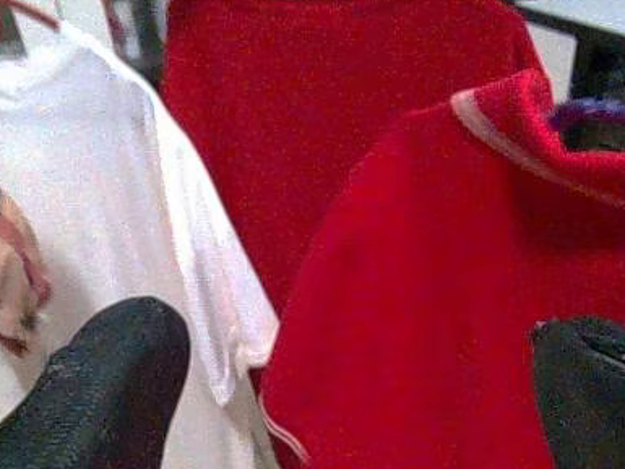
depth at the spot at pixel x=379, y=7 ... 57.9 cm.
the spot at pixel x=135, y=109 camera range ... 48.1 cm.
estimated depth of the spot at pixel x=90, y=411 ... 6.8 cm.
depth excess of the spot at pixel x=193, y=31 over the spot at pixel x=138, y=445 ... 57.2 cm.
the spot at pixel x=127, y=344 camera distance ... 8.2 cm.
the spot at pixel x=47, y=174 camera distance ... 52.8 cm.
